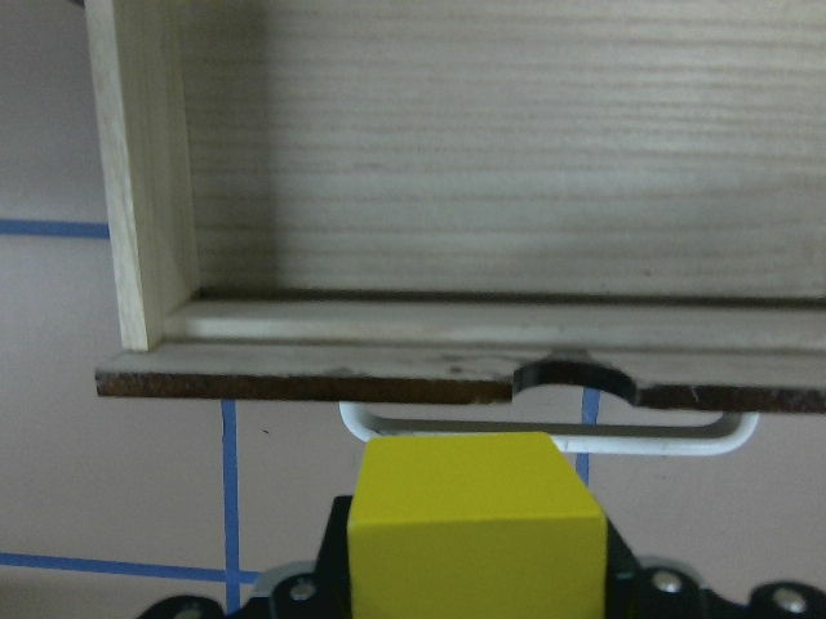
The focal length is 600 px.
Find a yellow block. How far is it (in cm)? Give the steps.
Pixel: (480, 528)
Endpoints: (349, 526), (605, 526)
Size in pixels = 605 - 349 = 256 px
Real size ≈ 4.9 cm
Distance from the camera = focal length · real size / size in pixels = 600 · 4.9 / 256 = 11.5 cm
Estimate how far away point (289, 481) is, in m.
0.416
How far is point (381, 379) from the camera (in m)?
0.226
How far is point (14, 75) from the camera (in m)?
0.370
